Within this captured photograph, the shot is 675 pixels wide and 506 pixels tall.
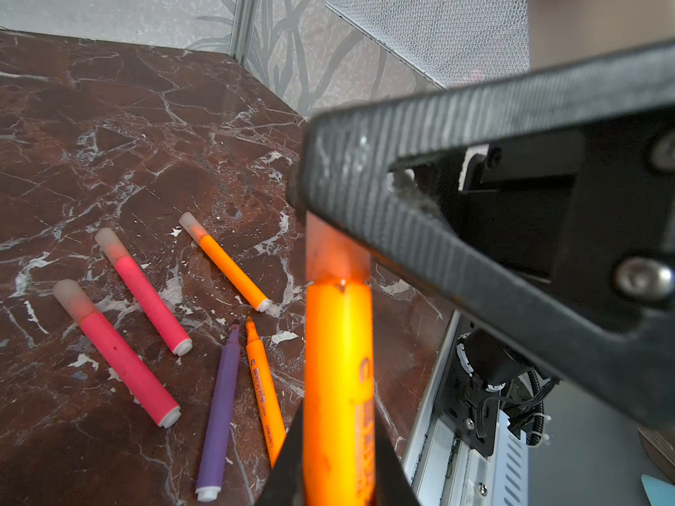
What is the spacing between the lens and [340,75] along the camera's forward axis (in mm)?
634

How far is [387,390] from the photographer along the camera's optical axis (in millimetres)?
298

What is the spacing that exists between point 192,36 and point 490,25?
0.601 metres

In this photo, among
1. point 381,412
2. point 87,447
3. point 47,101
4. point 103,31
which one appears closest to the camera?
point 87,447

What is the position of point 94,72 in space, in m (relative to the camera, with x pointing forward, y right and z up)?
(0.417, -0.357, 0.248)

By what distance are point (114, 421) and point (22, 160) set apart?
0.268m

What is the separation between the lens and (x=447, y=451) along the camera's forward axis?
0.285 m

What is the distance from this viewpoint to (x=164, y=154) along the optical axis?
37.5 cm

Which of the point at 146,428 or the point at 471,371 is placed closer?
the point at 146,428

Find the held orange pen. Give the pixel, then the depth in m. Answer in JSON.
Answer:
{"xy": [337, 372], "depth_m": 0.056}

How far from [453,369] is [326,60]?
0.633m

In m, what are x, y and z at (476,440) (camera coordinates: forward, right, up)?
(0.297, 0.146, -0.183)

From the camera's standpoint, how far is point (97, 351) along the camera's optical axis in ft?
0.702

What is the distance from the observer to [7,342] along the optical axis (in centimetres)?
19.6

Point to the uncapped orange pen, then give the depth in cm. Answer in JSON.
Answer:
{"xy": [264, 390], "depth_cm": 23.5}

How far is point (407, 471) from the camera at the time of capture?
0.255 m

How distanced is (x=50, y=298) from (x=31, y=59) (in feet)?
1.185

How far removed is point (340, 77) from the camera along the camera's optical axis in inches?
25.05

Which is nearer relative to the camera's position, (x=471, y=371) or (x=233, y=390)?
(x=233, y=390)
